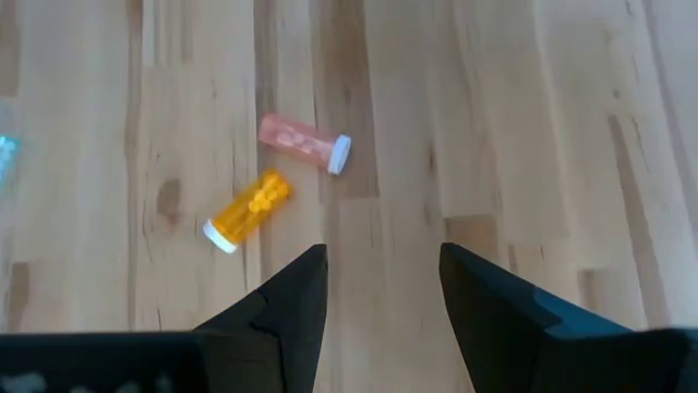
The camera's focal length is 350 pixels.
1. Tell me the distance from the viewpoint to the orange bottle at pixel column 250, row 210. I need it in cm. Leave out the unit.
24.0
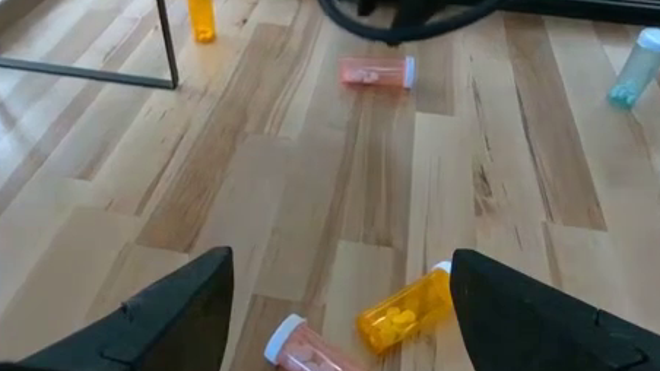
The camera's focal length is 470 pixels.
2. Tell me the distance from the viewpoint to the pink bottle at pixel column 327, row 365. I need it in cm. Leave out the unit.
23.6
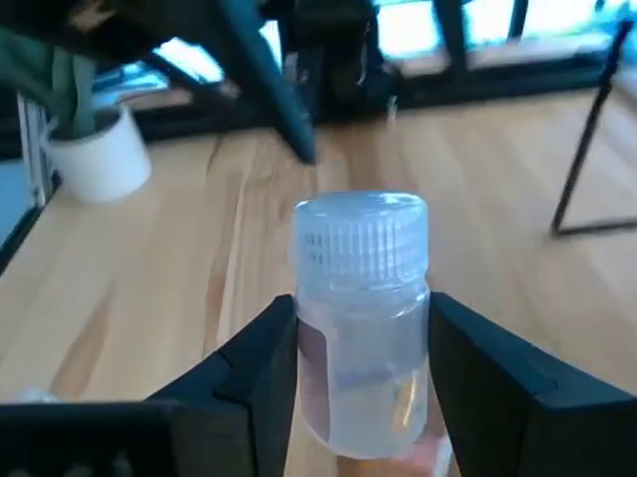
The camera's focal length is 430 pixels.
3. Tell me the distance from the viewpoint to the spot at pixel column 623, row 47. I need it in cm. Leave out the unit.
26.7
